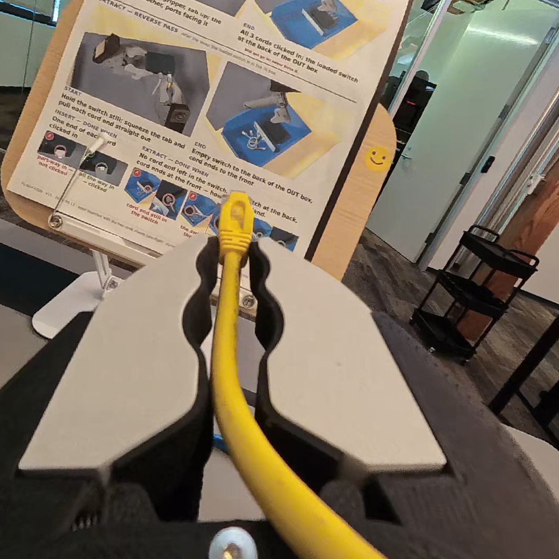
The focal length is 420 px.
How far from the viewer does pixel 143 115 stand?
1.241ft

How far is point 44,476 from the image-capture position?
0.061 m

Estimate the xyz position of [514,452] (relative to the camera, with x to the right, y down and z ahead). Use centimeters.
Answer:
(3.6, 2.7, 7.1)

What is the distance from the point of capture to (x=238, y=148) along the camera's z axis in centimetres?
39.1

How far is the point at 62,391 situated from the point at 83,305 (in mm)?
468

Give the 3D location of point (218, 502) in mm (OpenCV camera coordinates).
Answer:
(-57, 189, 361)

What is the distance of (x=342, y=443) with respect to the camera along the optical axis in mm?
69

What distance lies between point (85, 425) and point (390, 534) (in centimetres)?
4.8

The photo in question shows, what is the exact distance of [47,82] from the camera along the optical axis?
14.51 inches

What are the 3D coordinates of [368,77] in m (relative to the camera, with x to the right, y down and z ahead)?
(0.080, -0.193, 0.401)

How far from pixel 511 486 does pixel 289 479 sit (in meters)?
0.033

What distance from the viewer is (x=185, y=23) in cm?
37.7

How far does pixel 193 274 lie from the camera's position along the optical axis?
10.6cm

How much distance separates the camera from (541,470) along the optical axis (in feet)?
2.086

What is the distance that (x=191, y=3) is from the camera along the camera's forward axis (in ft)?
1.239
